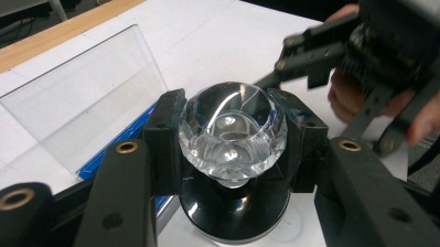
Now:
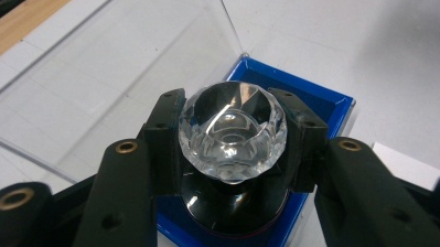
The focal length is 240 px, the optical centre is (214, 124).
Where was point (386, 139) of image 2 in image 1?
hidden
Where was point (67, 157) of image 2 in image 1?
[36, 148]
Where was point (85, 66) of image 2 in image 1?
[58, 92]
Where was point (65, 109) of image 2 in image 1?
[39, 118]
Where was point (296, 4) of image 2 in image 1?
[211, 66]
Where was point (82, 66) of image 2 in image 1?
[56, 91]
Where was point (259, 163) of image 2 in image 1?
moved
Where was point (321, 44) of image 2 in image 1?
hidden
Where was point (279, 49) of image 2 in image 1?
[195, 91]
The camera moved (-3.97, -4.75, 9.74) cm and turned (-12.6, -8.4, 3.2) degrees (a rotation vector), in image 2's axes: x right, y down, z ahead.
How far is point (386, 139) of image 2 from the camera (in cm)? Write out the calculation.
In image 1: hidden, so can't triangulate
Depth by eye ≈ 15.7 cm
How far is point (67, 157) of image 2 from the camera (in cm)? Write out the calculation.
In image 1: (36, 148)
Lens distortion: small
With the camera's turn undone = (36, 148) rotated by (12.6, 8.4, -3.2) degrees = (86, 103)
Disparity in y = 103 - 157 = -54 px
Pixels from centre = 103 - 124 = -21 px
Depth = (focal length * move down - pixels from centre * move ahead) / disparity = (240 * (-4.75) - (-21) * 9.74) / (-54) = (-1140 - (-204.54)) / (-54) = -935.46 / (-54) = 17.3 cm
